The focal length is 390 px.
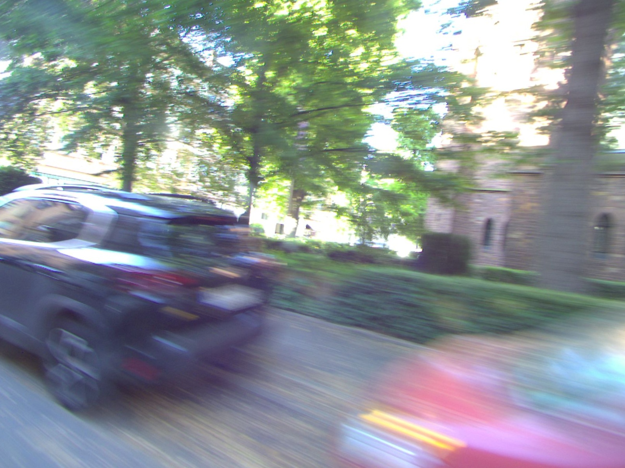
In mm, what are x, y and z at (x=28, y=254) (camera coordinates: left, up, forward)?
(2413, -170, 3447)

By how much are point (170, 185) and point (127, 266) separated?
60.0 ft

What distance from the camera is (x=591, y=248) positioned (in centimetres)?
535

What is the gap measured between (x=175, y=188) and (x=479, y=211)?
1622 cm

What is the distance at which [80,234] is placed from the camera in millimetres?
3290

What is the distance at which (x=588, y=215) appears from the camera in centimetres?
534

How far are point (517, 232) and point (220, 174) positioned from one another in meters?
12.5

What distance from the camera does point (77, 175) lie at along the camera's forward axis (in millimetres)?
30115

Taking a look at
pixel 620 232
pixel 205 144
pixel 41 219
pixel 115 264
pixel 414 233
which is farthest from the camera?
pixel 205 144

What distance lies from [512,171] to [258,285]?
523 centimetres

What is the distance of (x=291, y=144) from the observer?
6326mm

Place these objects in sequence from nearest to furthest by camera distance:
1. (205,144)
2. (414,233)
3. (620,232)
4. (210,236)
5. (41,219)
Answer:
(210,236) < (41,219) < (414,233) < (620,232) < (205,144)

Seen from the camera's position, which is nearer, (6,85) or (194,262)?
(194,262)

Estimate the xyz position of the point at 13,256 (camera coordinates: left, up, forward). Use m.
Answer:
(2.63, -0.19, 3.57)

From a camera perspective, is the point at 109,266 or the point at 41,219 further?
the point at 41,219

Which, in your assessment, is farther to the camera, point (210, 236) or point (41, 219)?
point (41, 219)

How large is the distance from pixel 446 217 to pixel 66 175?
88.6 feet

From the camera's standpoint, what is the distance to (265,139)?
6700 mm

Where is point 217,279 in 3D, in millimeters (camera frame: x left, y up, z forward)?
(765, -353, 3171)

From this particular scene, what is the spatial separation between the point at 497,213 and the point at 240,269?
20.2 metres

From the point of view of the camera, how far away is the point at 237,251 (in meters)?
3.52

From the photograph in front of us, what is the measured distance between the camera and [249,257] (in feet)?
11.8

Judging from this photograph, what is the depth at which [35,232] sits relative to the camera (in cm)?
369
